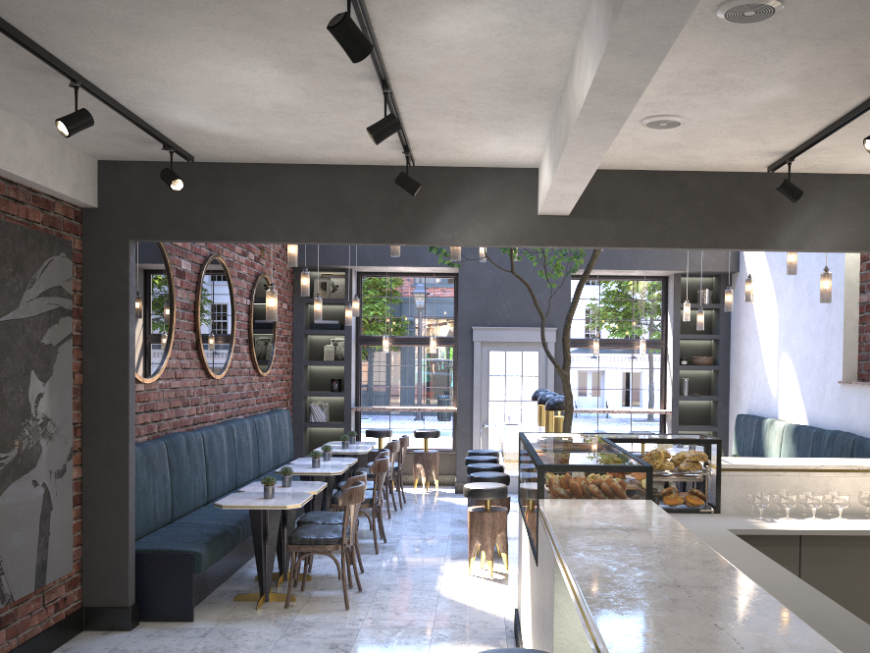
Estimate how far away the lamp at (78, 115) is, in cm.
385.0
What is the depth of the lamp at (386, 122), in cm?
389.2
